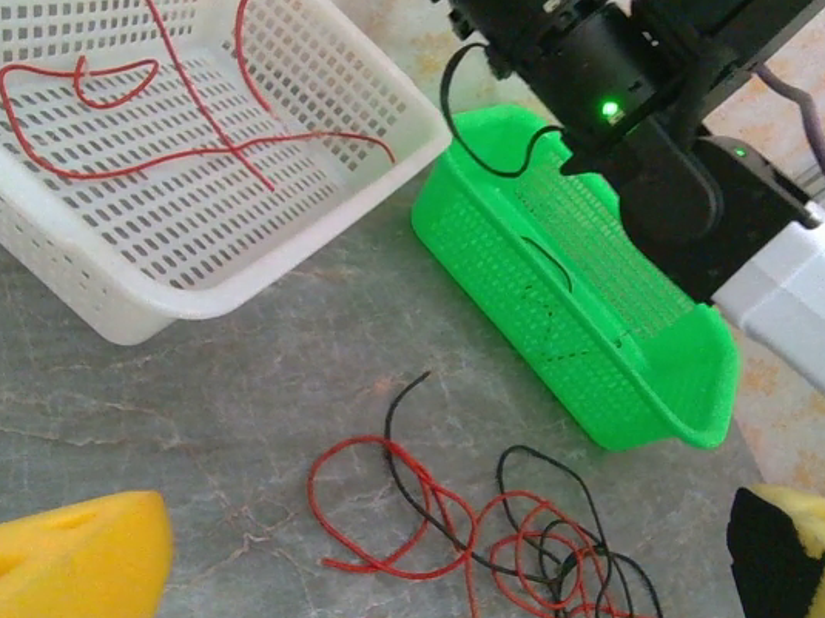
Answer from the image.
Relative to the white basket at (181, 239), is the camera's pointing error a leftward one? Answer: no
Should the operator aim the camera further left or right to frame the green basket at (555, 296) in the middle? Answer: right
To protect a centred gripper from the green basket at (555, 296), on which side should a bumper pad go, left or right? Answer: right
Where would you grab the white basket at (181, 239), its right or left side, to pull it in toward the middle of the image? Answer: right
